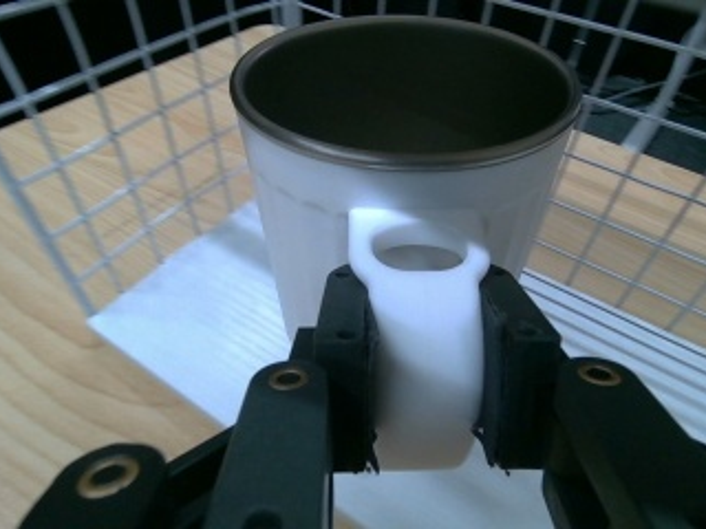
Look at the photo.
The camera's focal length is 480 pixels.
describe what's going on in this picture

A black two-finger gripper is holding a white mug by its handle, with a white wire basket around it on a wooden surface.

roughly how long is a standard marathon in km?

About 42.2 km

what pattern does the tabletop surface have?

It has a light wood grain pattern.

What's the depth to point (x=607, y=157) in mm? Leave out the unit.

354

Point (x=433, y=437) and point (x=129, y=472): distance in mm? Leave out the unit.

46

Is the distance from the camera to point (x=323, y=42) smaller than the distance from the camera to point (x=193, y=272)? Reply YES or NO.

YES

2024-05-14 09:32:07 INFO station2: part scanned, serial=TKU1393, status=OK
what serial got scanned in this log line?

The scanned serial is TKU1393.

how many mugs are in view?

There is one mug.

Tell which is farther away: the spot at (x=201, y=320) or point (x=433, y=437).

spot at (x=201, y=320)

